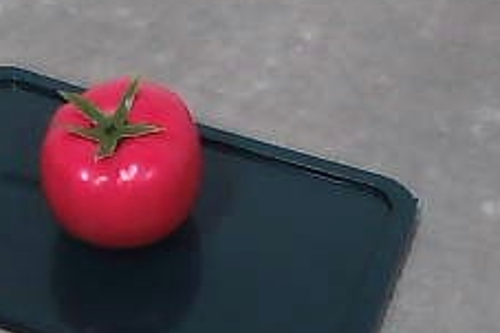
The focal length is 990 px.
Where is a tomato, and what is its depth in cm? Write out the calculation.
Position in the image: (120, 162)
Edges: (122, 78), (122, 248)
Size in pixels = 248 - 78 = 170 px
Physical size ~ 8.4 cm
Distance = focal length * physical size / size in pixels = 990 * 8.4 / 170 = 48.9 cm
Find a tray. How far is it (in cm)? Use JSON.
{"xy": [291, 267], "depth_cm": 49.0}
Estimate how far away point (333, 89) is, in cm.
59.9
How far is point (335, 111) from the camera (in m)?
0.584
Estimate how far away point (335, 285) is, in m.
0.483
